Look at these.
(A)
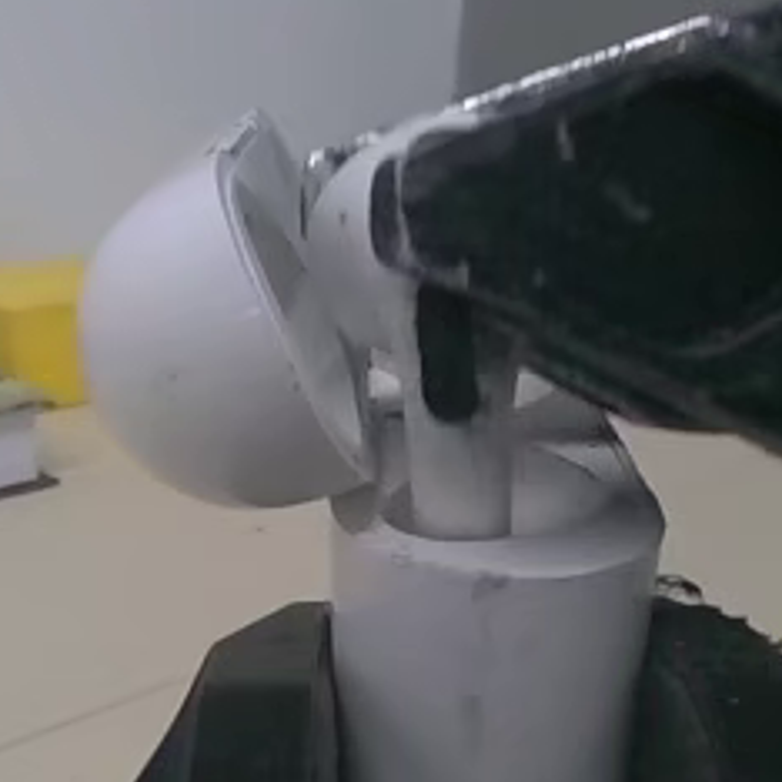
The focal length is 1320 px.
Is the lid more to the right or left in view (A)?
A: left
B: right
A: left

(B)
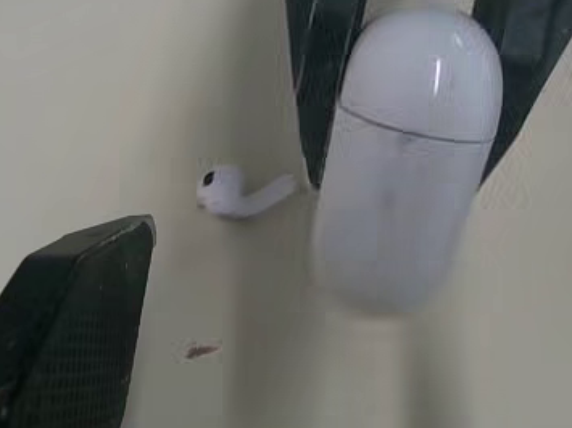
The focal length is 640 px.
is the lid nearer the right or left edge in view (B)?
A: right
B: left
A: right

